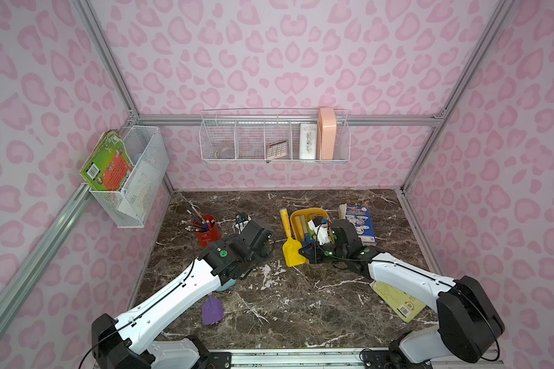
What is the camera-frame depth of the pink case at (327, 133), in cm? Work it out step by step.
Opposite edges: (327, 106), (327, 160)
Actual span ≈ 18.7 cm
Apparent span = 160 − 106 = 54 px
Focal length ≈ 250 px
Depth = focal length × actual span ÷ apparent span = 250 × 18.7 ÷ 54 = 86.6 cm
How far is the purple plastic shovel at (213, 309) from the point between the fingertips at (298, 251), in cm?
36.0
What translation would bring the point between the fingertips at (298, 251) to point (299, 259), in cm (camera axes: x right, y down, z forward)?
0.6, 2.6, 0.2
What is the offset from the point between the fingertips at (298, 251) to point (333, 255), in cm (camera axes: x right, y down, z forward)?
9.5, -0.7, -10.9
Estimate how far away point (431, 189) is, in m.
1.09
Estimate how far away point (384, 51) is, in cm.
82.0
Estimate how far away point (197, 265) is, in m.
0.49
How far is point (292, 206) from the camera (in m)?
1.17
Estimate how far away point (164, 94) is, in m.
0.91
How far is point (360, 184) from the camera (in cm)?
126.1
